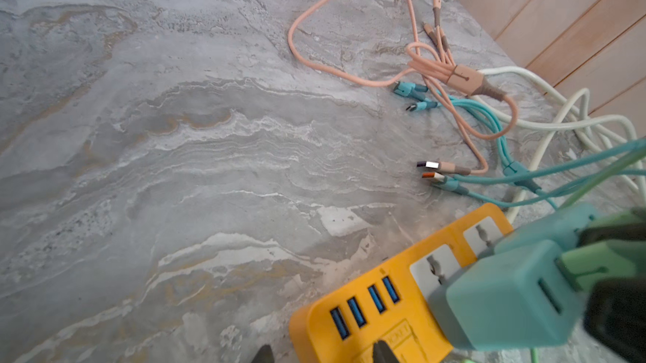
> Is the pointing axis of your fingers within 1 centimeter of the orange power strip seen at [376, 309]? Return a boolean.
False
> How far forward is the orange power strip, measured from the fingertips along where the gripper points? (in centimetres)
1.9 centimeters
